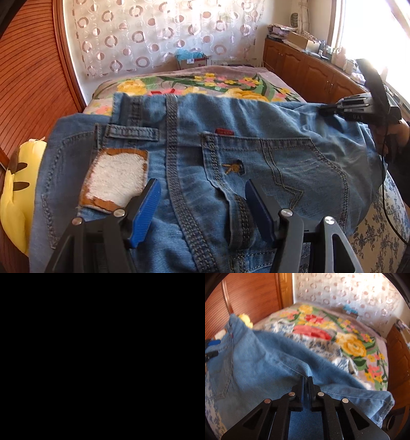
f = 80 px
Need depth of the floral blanket @ (352, 345) from the camera. Answer in a sentence.
Answer:
It's 572 millimeters away.
Depth estimate for the surface at (295, 336), please. Answer in a sentence.
Answer:
I'd say 547 millimeters.
ok so the surface at (343, 366) and the surface at (351, 300), which one is further away from the camera in this shot
Tell me briefly.
Answer:
Farther: the surface at (351, 300)
Is the surface at (268, 388) less than 55 millimeters from the camera? Return a boolean.
Answer:
False
How far away does the surface at (253, 357) sit from the point where this was shot? Tell me briefly.
Answer:
134 millimeters from the camera.
The surface at (315, 407) and the surface at (344, 348): which is further from the camera? Answer in a sentence.
Answer:
I'd go with the surface at (344, 348).
